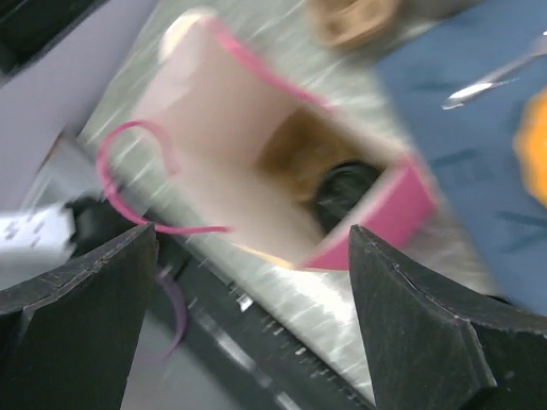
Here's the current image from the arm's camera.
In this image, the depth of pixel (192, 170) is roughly 14.9 inches.
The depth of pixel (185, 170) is 14.4 inches.
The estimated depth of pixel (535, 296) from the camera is 17.6 inches.
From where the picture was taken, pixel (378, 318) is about 4.4 inches away.
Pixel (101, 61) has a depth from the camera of 30.5 inches.
